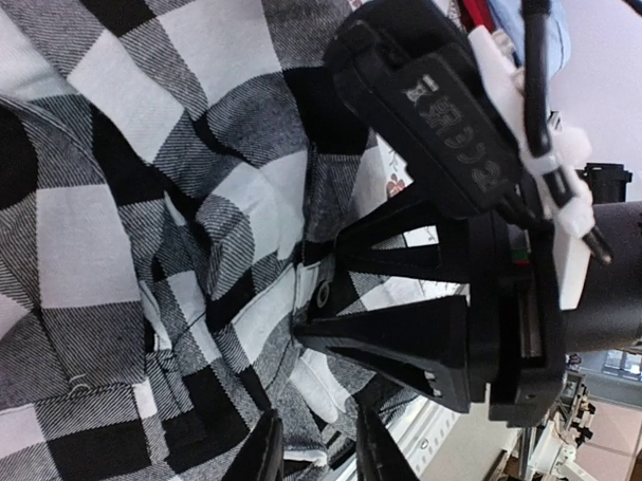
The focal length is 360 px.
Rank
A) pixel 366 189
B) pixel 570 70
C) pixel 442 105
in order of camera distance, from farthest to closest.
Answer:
pixel 570 70
pixel 366 189
pixel 442 105

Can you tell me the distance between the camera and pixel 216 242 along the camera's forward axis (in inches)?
4.12

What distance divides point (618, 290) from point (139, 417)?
17.0 centimetres

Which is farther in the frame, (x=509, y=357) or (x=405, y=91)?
(x=509, y=357)

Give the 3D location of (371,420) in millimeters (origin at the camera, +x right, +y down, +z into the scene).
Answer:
(13, 46, 83)

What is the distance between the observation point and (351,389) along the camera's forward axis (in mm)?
171

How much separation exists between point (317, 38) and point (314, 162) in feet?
0.178

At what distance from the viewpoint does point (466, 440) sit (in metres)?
0.373

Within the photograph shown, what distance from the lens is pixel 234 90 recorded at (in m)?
0.123

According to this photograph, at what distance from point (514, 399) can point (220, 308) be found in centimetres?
9.5

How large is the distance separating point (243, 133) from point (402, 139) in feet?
0.237

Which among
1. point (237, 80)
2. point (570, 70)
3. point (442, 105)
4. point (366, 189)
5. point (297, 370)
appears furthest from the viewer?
point (570, 70)

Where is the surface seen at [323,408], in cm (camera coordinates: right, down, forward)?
(0.1, 7.7, 15.4)

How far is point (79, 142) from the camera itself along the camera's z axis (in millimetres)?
85

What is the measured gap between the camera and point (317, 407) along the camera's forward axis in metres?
0.153

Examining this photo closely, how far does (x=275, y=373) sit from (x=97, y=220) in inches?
3.42

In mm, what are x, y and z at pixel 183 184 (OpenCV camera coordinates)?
(-47, -19, 116)

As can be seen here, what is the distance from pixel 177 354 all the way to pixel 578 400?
320.7 cm

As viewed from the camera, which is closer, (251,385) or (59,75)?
(59,75)

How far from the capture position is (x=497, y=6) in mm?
249

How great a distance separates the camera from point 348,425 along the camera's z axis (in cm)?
16.4

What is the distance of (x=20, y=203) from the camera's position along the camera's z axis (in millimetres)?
76

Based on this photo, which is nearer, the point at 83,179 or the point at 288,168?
the point at 83,179
